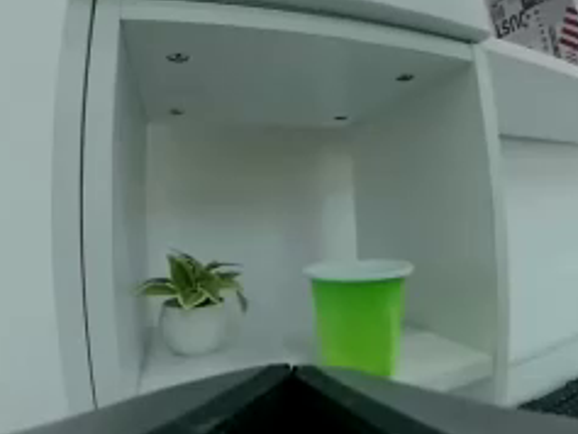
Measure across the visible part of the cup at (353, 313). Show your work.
Real size ≈ 5.7 cm
Opposite edges: (312, 308), (402, 320)
Apparent size = √((402 - 312)² + (320 - 308)²) = 91 px
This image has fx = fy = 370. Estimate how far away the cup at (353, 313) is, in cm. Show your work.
Depth = focal length × real size / apparent size = 370 × 5.7 / 91 = 23.2 cm
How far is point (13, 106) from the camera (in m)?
0.442
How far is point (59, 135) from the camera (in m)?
0.170
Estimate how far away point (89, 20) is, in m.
0.179
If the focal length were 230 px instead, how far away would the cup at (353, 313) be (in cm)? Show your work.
Depth = focal length × real size / apparent size = 230 × 5.7 / 91 = 14.4 cm
